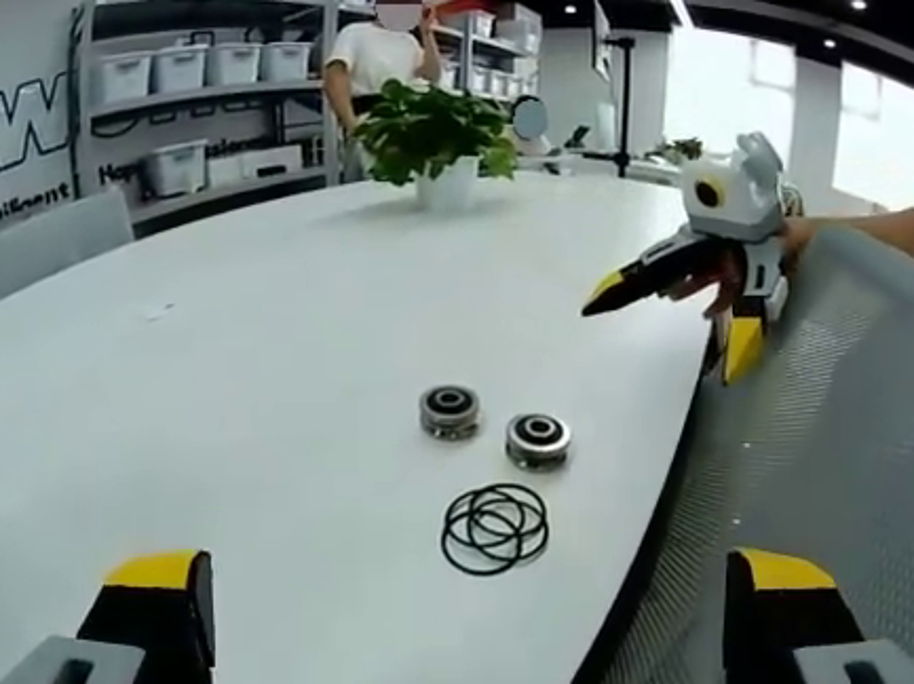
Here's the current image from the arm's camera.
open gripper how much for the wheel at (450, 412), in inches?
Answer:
1.5 inches
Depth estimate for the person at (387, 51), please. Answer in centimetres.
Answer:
153.2 centimetres
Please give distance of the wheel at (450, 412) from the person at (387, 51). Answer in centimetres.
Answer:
185.1 centimetres
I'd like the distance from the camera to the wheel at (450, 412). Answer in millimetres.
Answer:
298 millimetres
